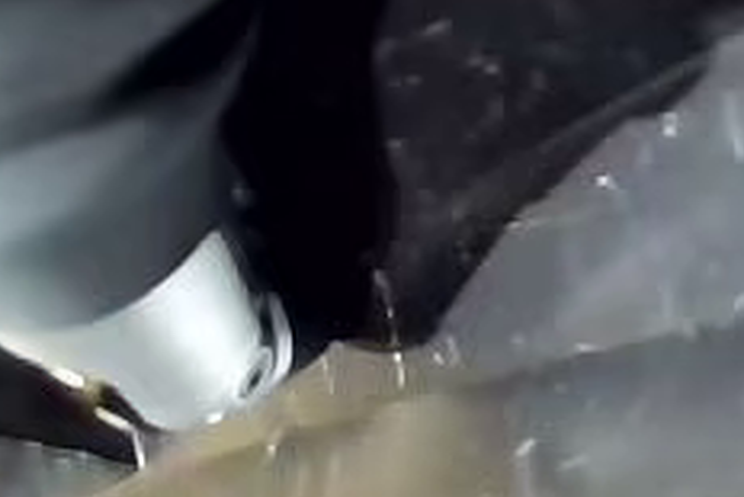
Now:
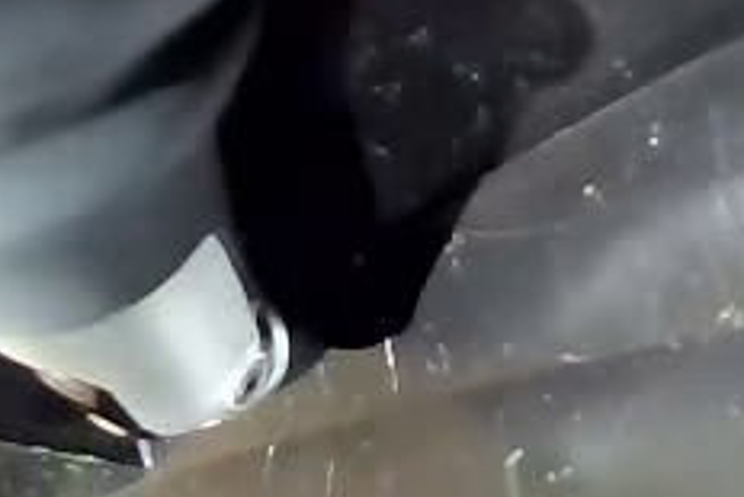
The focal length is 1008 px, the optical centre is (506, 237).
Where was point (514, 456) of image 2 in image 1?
moved
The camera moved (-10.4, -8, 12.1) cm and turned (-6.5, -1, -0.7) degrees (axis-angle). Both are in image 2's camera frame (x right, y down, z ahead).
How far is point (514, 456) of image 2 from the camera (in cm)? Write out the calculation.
Match in image 1: it moved, so can't triangulate
Estimated depth ≈ 9.9 cm
